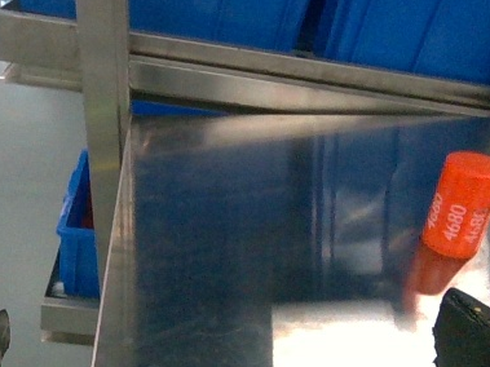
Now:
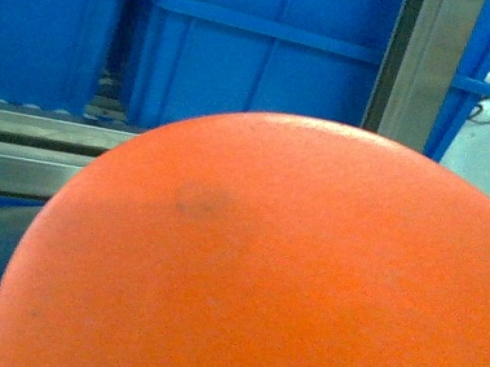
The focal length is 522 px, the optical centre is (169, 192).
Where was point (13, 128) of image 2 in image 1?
[248, 62]
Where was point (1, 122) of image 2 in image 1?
[241, 57]
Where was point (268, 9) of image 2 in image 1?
out of view
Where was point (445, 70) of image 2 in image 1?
out of view
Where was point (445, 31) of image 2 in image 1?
out of view
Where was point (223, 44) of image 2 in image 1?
out of view
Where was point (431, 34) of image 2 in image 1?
out of view
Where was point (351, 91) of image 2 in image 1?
out of view
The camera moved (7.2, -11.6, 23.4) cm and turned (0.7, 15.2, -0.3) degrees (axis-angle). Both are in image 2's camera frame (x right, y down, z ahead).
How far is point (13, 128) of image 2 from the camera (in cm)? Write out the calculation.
Same point in image 1: (248, 62)
Lens distortion: small
With the camera's turn undone = (248, 62) rotated by (-0.7, -15.2, 0.3) degrees = (109, 69)
Parallax in x = 109 − 13 = 96 px
Pixels from centre = 109 − 169 = -60 px
Depth = (focal length × move right − pixels from centre × move ahead) / parallax = (522 × 7.2 − (-60) × 23.4) / 96 = (3758.4 − (-1404)) / 96 = 5162.4 / 96 = 53.8 cm
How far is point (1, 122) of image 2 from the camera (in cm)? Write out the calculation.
Same point in image 1: (241, 57)
Lens distortion: small
With the camera's turn undone = (241, 57) rotated by (-0.7, -15.2, 0.3) degrees = (102, 64)
Parallax in x = 102 − 1 = 101 px
Pixels from centre = 102 − 169 = -67 px
Depth = (focal length × move right − pixels from centre × move ahead) / parallax = (522 × 7.2 − (-67) × 23.4) / 101 = (3758.4 − (-1567.8)) / 101 = 5326.2 / 101 = 52.7 cm
